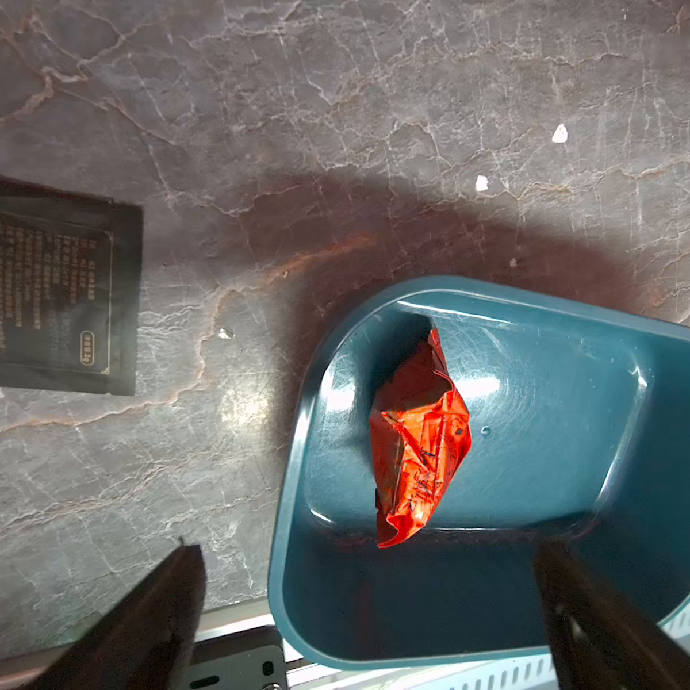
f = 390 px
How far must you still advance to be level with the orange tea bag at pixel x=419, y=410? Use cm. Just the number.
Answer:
8.2
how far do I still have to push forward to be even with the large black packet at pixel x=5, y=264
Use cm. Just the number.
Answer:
9.0
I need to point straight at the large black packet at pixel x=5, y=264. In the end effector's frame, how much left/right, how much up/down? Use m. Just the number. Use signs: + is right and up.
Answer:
[-0.147, 0.044]
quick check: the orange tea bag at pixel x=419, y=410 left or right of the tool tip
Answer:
right
